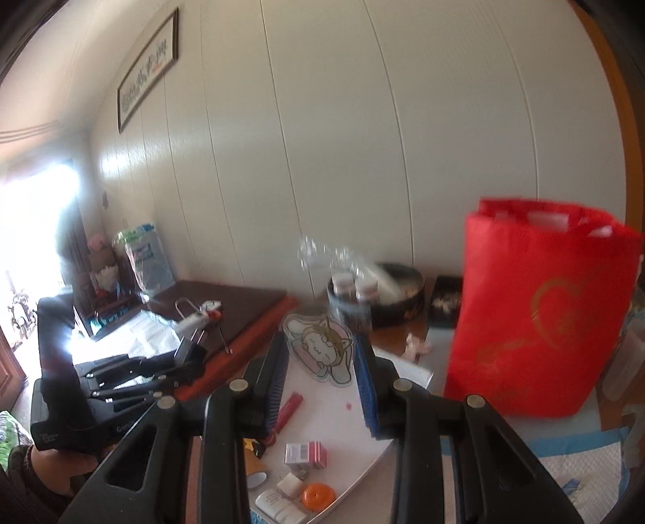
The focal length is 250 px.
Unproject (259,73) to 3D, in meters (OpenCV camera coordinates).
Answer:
(-0.225, -0.729, 0.675)

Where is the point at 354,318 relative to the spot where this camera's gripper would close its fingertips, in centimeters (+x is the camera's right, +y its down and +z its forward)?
(7.6, 6.8, 42.8)

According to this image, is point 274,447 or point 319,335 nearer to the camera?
point 319,335

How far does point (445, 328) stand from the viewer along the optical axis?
18.36 inches

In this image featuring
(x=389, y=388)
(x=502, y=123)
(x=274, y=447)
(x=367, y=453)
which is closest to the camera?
(x=389, y=388)

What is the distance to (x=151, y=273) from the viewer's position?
4.445ft

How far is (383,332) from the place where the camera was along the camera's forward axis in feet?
1.749

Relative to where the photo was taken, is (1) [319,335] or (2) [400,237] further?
(2) [400,237]

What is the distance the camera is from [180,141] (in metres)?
1.002

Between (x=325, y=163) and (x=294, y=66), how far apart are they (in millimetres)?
374

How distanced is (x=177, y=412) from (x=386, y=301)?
1.757 ft

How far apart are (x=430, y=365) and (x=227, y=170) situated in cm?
99.0

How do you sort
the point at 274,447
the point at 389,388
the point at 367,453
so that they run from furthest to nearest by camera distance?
1. the point at 274,447
2. the point at 367,453
3. the point at 389,388

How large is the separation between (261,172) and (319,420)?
822mm

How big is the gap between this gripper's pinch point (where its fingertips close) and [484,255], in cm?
19.2

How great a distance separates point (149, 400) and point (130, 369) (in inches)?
2.77

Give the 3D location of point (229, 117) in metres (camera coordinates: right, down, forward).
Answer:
(-0.364, -0.623, 0.812)

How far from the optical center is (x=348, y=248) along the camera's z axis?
813mm

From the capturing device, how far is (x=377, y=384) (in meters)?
0.080

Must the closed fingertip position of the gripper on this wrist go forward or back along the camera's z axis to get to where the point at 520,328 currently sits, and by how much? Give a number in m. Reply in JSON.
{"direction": "forward", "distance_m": 0.069}

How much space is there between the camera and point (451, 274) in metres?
0.673

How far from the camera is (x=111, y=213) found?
1963 millimetres

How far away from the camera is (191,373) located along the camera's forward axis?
19.6cm

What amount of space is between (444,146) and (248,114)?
690 mm

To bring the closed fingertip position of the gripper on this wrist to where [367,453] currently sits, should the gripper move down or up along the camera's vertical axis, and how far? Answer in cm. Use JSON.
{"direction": "down", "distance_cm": 21.0}

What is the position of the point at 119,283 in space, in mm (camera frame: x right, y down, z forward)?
(-2249, 117, 2120)

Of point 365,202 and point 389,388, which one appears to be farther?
point 365,202
